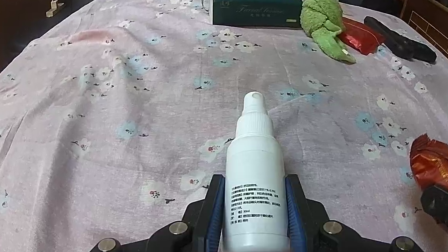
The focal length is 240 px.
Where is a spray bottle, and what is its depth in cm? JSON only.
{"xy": [255, 172], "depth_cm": 10.7}
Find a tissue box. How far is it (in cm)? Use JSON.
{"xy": [255, 10], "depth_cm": 34.5}
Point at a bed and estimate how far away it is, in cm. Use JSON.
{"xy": [101, 112], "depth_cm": 19.5}
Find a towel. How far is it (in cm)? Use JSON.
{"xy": [326, 22], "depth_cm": 33.3}
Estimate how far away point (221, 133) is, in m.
0.20
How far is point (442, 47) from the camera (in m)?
0.76
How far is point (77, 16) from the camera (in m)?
0.39
